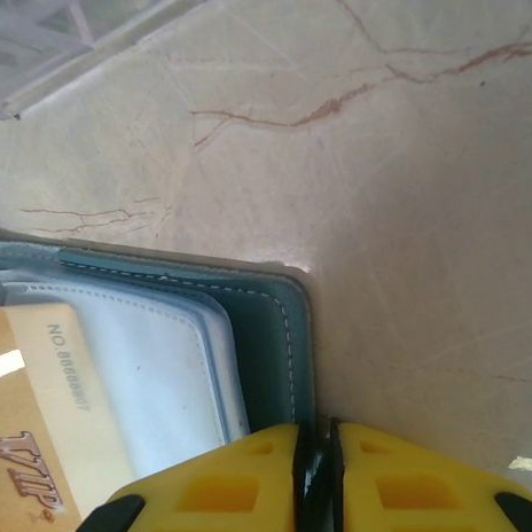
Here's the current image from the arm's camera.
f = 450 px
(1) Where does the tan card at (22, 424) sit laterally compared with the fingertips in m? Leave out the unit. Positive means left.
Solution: 0.07
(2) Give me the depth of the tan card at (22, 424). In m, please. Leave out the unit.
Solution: 0.11
